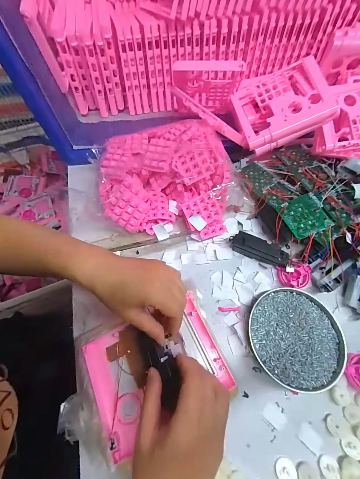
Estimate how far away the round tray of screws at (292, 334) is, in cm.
30.6
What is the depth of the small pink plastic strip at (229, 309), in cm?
33.5
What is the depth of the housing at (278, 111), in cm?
40.6
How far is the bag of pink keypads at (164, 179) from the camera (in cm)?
37.2
